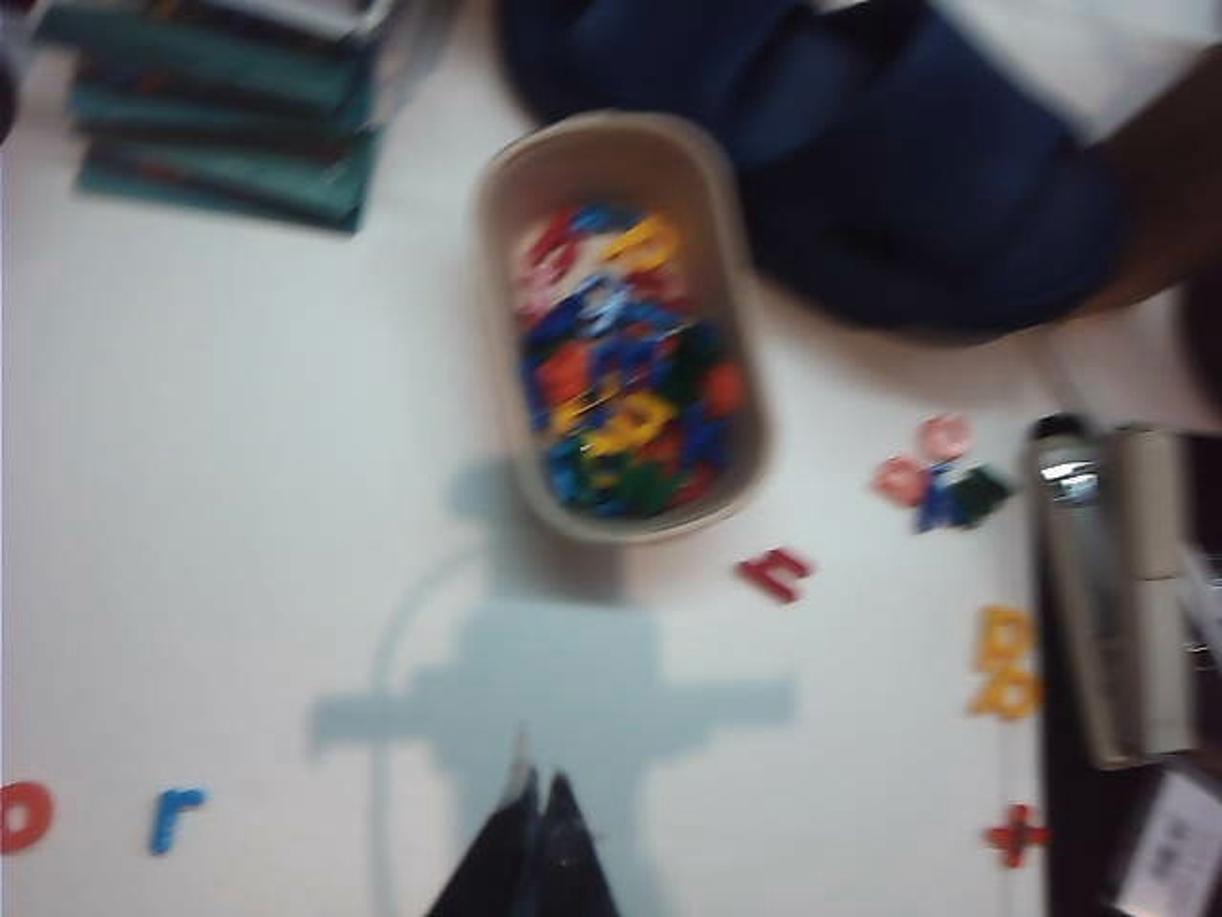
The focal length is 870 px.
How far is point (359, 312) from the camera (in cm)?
41.8
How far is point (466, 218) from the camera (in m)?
0.441
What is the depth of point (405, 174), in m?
0.441
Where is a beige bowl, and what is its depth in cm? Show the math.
Location: (745, 411)
Opposite edges: (584, 115), (652, 541)
Apparent span = sqrt((652 - 584)^2 + (541 - 115)^2) = 431 px
Actual span ≈ 19.5 cm
Distance from the camera = focal length * actual span / apparent span = 870 * 19.5 / 431 = 39.4 cm
